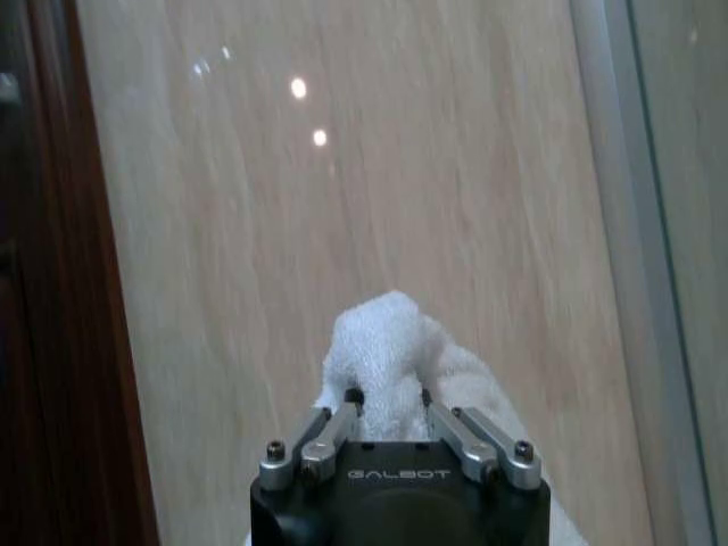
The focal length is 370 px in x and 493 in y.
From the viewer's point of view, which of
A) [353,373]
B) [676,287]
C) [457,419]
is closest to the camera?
[457,419]

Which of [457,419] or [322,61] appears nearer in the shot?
[457,419]

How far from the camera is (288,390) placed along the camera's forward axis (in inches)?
14.44

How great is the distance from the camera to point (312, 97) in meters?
0.368

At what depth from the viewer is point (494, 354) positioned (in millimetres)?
368

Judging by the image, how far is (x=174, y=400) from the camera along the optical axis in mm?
365

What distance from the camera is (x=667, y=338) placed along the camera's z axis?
0.322 m

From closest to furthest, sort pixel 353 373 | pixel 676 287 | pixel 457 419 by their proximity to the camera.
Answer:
pixel 457 419
pixel 353 373
pixel 676 287

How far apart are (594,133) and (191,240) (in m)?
0.410

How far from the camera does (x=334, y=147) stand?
1.208 feet

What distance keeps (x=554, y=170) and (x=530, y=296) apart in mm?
99

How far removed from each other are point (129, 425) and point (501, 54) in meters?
0.458

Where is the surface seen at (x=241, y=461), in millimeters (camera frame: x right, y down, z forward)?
(-128, 138, 366)

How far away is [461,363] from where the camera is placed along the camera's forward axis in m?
0.213

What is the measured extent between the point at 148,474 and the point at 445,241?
34.6cm

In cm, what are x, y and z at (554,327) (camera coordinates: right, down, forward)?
(18.7, 3.7, 36.7)

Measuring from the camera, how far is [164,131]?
0.366 metres

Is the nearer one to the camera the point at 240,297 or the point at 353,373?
the point at 353,373

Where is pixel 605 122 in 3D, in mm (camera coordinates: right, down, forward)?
(225, -111, 347)

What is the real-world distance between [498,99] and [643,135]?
12.8 centimetres

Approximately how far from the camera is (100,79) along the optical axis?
0.365 metres

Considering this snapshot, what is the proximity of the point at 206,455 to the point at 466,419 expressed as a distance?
301mm
